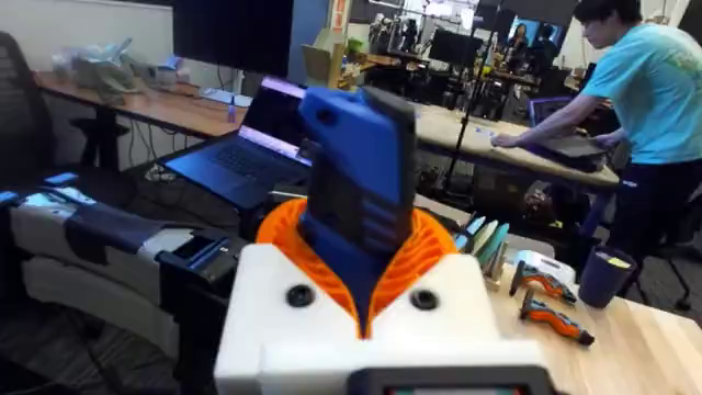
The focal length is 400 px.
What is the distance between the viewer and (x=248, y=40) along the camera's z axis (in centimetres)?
177.8

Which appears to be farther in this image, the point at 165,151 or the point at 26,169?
the point at 165,151

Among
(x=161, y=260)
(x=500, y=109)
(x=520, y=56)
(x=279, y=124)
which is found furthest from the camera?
(x=520, y=56)

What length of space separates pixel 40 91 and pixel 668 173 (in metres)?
2.471

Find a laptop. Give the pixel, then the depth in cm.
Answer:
[236, 159], 104.5 cm

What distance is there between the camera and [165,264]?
1.141ft

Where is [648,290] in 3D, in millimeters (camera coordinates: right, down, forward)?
(1797, 608, 2454)

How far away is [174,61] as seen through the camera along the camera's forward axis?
1976mm

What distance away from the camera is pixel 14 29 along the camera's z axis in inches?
63.46

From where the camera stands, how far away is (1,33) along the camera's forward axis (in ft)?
4.504

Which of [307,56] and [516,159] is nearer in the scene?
[516,159]

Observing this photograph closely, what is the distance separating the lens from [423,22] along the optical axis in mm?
4958

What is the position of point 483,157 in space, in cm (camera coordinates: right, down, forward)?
(68.1, -18.2, 214.6)

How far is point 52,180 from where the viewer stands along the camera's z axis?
1.409ft

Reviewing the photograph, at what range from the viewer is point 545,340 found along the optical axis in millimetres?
662

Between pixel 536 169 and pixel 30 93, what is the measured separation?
7.462ft

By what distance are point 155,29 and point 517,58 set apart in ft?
14.472

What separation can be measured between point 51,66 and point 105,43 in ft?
1.140
